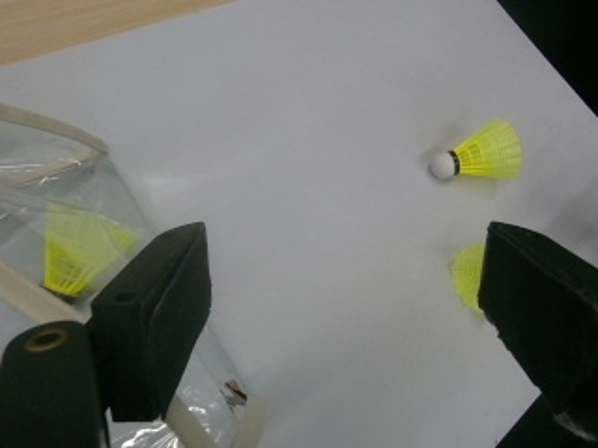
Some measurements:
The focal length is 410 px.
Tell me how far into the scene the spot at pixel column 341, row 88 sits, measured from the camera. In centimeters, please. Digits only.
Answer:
42.8
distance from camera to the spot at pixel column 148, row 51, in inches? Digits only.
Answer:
14.9
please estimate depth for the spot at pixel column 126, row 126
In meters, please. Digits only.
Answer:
0.351
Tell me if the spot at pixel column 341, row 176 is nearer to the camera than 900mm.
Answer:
yes
